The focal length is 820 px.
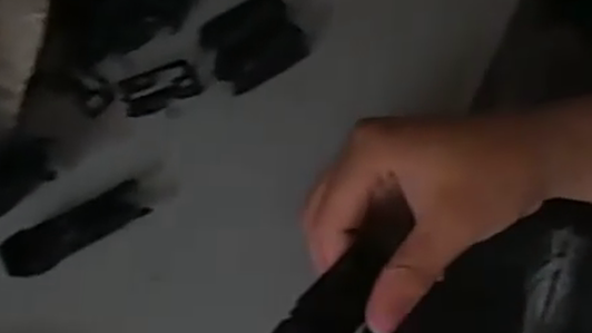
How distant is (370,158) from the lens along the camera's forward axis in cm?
33.1

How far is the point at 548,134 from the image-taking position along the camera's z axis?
33.6 centimetres

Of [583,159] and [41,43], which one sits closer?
[583,159]

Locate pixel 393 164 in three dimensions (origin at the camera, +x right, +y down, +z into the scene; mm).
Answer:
(39, -1, 330)

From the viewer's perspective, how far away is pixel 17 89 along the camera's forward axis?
41.5 cm

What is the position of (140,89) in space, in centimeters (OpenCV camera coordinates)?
(-8.1, -4.0, 42.7)

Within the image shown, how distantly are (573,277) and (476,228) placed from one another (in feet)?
0.576

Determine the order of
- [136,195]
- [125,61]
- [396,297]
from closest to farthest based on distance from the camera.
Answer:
[396,297]
[136,195]
[125,61]

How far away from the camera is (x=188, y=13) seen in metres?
0.447

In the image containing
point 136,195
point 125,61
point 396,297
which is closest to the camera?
point 396,297

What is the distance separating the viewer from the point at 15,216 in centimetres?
38.8

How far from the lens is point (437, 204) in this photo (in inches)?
12.77

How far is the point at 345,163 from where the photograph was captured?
1.097 ft

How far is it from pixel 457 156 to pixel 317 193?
5.9 centimetres

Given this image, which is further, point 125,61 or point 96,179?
point 125,61

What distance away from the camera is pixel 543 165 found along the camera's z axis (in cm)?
33.2

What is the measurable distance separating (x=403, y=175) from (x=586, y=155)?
0.256ft

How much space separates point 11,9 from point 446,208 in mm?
237

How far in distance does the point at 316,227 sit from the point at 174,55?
15.2 cm

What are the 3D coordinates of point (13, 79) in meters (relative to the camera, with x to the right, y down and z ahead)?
(-0.142, -0.044, 0.414)

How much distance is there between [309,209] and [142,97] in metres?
0.133

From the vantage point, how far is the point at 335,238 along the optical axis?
13.15 inches

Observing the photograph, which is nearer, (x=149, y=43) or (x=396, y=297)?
(x=396, y=297)
